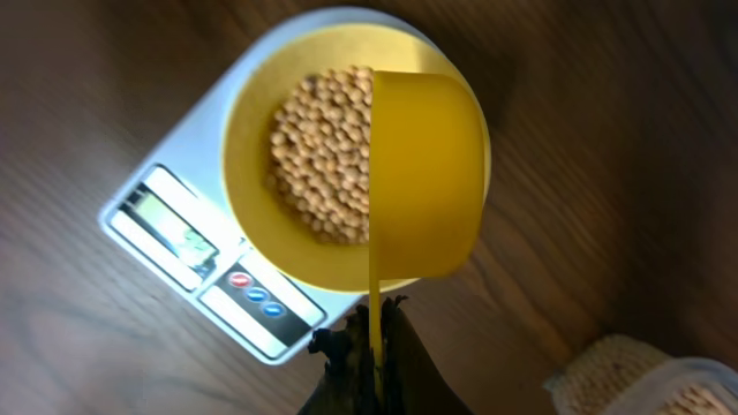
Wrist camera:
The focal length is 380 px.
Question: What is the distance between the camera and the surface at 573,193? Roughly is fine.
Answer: about 27 centimeters

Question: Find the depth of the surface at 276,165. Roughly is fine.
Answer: about 19 centimeters

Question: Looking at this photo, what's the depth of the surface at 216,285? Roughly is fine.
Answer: about 24 centimeters

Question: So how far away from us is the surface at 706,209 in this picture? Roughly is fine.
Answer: about 28 centimeters

